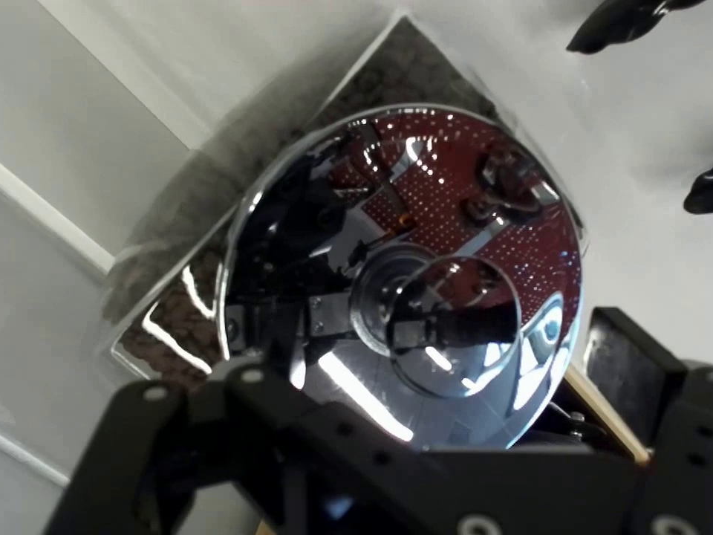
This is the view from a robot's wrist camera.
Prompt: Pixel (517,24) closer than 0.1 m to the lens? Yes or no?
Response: no

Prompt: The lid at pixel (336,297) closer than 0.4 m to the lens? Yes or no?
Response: yes

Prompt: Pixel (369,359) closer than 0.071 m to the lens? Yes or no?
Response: no

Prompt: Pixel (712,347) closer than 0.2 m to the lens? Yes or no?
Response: no

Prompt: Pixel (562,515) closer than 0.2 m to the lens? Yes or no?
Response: yes

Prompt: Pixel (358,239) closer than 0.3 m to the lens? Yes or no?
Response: yes

